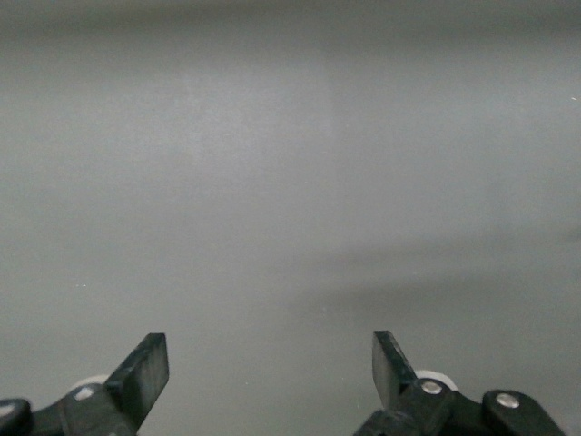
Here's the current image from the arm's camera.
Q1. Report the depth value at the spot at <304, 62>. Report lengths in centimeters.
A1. ~52.2 cm.

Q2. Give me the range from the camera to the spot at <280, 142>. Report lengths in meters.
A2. ~0.537 m.

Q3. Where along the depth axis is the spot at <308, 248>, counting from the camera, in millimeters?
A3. ~559 mm.

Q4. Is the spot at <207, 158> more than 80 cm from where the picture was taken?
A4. No.

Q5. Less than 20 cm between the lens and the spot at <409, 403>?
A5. Yes.

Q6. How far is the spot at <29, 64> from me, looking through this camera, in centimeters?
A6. ~51.9 cm.

